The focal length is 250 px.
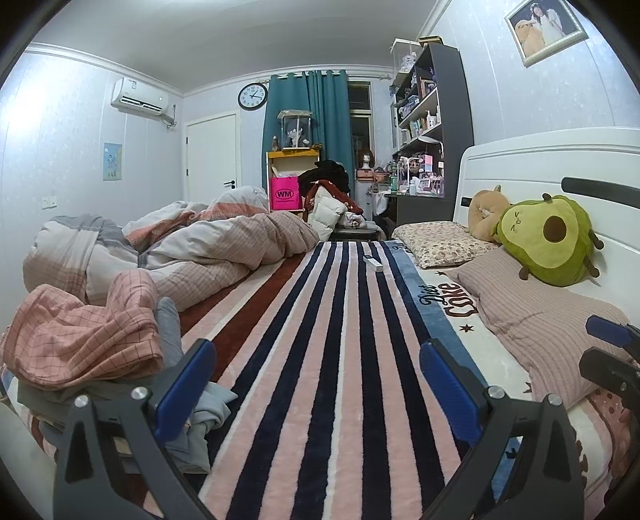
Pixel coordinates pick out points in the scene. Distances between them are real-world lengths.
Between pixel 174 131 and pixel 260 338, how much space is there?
3.62m

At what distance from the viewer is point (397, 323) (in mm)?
565

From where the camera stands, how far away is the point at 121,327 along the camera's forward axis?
179 millimetres

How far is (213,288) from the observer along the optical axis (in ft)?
2.32

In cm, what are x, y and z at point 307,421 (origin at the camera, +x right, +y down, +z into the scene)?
(-1.4, 21.6, 30.1)

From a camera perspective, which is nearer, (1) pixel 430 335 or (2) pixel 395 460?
(2) pixel 395 460

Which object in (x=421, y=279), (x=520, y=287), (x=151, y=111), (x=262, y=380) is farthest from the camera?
(x=151, y=111)

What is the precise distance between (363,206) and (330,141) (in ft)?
3.05

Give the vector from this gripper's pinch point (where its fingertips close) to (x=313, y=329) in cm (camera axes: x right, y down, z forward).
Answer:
(-1.0, 10.5, 42.8)

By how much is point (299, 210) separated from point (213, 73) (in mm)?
2357

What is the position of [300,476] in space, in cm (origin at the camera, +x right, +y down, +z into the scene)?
(-2.0, 24.4, 21.2)

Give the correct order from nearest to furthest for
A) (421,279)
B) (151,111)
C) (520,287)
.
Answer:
(520,287) < (421,279) < (151,111)

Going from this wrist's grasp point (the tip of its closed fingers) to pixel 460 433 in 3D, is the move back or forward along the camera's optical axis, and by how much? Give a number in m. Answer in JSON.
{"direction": "back", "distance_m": 0.067}

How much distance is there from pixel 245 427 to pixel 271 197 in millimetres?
2811

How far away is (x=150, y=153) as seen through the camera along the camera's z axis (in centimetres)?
230.8

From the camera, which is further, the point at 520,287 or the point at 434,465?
the point at 520,287

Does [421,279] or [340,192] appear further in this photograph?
[340,192]

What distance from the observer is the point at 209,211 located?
0.84 m

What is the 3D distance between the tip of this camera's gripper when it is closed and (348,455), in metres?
0.23

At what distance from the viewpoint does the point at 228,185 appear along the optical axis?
3.09 metres

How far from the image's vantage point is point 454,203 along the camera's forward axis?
1418 mm

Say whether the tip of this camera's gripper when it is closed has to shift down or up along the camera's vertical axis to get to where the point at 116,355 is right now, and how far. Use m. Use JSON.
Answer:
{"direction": "down", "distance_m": 0.047}

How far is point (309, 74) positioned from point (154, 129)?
7.011 feet

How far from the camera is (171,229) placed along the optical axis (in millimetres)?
717

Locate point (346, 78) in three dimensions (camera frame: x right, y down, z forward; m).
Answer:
(0.364, -2.446, 2.425)

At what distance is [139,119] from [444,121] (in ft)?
10.41

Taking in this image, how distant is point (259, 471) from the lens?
0.22 metres
